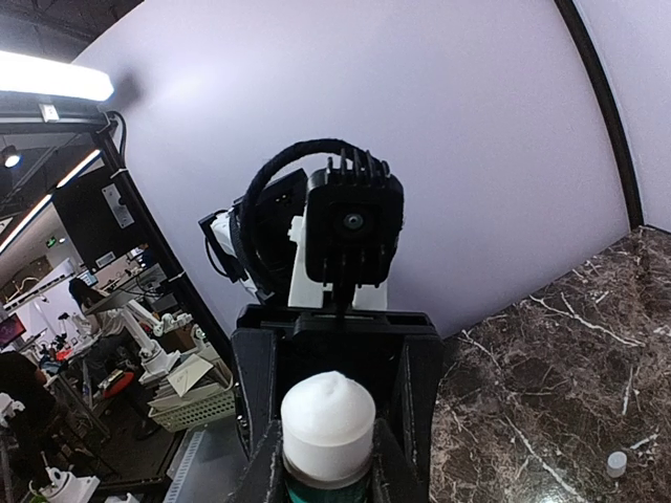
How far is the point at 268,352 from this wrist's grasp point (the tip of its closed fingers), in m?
0.062

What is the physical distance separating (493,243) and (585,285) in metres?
0.214

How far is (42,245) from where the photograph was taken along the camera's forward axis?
3.755 m

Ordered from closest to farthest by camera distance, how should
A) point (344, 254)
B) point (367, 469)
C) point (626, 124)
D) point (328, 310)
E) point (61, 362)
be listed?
point (367, 469) < point (344, 254) < point (328, 310) < point (626, 124) < point (61, 362)

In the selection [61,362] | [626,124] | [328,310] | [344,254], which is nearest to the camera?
[344,254]

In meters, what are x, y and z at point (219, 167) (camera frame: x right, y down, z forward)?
(-0.204, -0.164, 0.661)

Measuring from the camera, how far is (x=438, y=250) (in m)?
0.689

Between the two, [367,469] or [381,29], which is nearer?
[367,469]

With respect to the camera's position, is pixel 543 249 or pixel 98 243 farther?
pixel 98 243

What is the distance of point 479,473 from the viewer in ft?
1.247

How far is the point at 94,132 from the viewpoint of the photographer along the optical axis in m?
0.605

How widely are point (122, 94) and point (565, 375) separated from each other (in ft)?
3.149

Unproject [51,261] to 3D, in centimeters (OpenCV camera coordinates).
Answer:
(-355.2, 11.8, 373.4)

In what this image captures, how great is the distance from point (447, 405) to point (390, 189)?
20.31 inches

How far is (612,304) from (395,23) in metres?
0.647

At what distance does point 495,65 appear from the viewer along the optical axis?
585 mm

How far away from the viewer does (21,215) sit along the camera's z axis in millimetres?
3508

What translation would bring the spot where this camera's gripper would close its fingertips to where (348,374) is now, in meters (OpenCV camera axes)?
(0.011, 0.007, 0.073)

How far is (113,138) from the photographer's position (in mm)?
641

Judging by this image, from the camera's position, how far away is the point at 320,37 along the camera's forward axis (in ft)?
1.922

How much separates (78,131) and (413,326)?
27.58 inches

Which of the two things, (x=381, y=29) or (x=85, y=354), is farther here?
(x=85, y=354)

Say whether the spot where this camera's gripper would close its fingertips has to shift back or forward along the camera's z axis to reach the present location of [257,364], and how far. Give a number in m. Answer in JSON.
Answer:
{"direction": "forward", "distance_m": 0.051}

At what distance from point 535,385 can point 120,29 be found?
1022mm

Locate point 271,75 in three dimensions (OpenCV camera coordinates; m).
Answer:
(-0.102, -0.328, 0.609)

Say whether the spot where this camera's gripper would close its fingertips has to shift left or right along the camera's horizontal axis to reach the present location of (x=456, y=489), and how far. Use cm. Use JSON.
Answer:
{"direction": "right", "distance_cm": 16.9}

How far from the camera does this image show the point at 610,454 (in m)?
0.287
